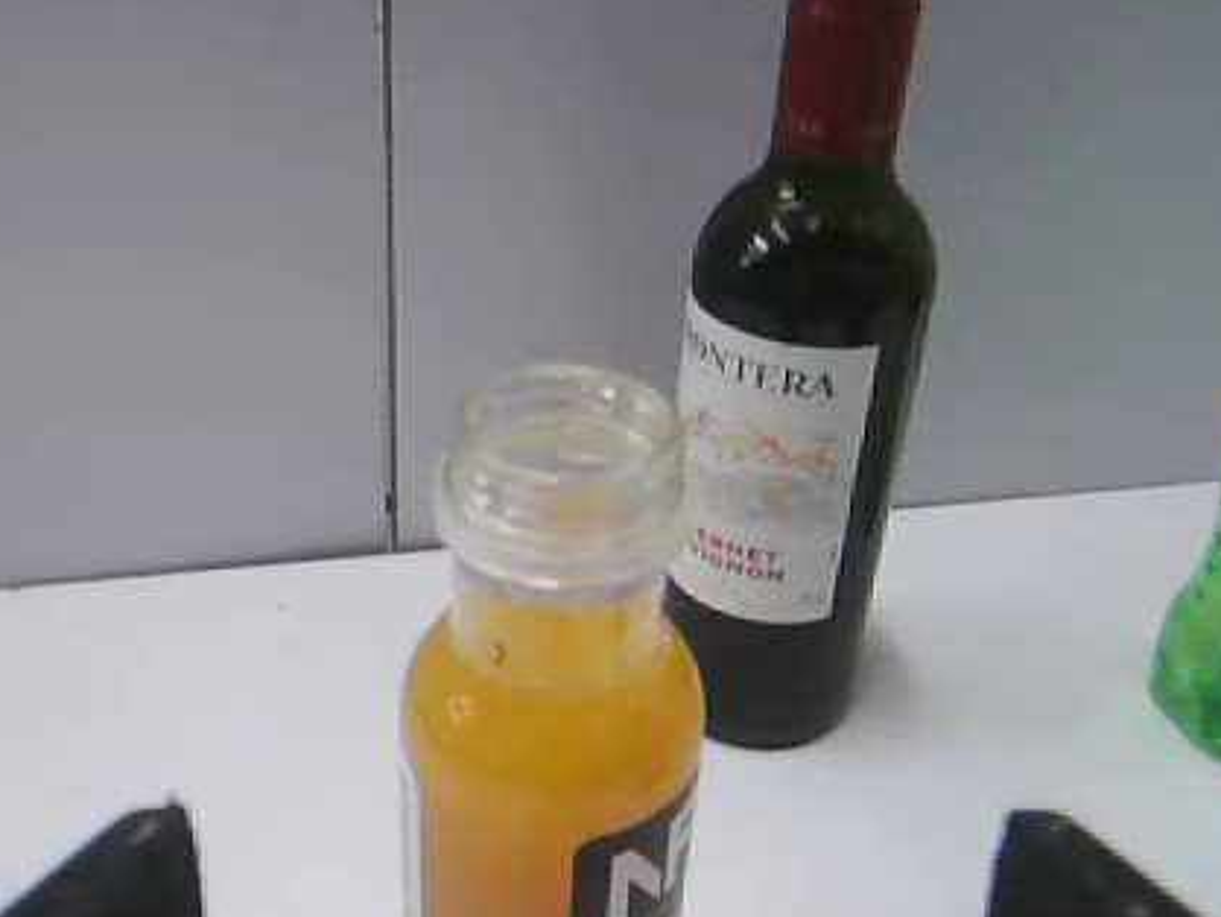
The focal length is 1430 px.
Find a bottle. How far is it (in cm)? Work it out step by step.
Position in the image: (544, 868)
Edge pixels: (404, 804), (693, 804)
Span in the image = 693 − 404 = 289 px
Real span ≈ 4.5 cm
Depth = focal length × real span ÷ span in the image = 1430 × 4.5 ÷ 289 = 22.3 cm
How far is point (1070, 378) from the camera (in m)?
0.497
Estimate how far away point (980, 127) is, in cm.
43.5
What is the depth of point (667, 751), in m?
0.212
